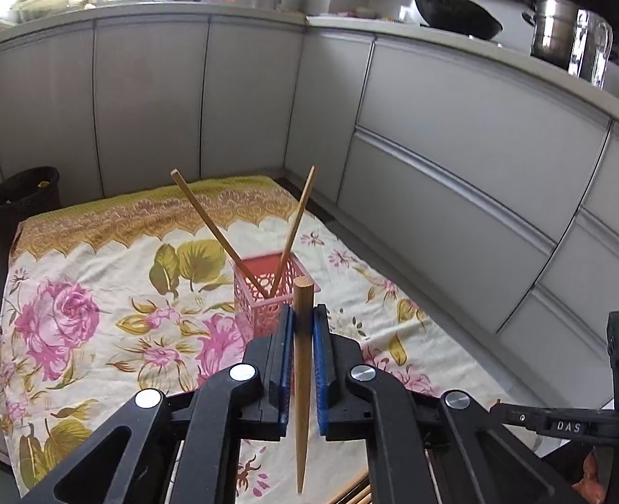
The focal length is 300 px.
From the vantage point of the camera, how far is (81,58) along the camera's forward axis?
1.954ft

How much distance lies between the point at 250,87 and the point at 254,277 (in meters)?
0.977

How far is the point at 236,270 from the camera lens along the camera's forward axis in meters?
0.324

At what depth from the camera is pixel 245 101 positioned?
3.496 feet

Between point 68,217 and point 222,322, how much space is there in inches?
15.93

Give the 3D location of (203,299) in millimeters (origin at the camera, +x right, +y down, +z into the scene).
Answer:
(-148, 68, 407)

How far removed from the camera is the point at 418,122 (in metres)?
0.767

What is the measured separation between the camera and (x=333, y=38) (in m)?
0.899

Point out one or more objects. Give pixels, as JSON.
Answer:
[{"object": "pink holder", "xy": [272, 292]}]

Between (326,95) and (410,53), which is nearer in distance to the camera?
(410,53)

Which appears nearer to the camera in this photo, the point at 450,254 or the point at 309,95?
the point at 450,254

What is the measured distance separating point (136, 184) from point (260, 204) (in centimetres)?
67.8

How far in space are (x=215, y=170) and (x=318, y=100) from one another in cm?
50.5

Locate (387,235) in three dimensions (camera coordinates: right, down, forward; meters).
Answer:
(0.261, -0.054, 0.991)

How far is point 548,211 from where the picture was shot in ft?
1.763

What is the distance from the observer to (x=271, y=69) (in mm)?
1032

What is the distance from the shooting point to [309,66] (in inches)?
41.14

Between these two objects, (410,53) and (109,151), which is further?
(109,151)
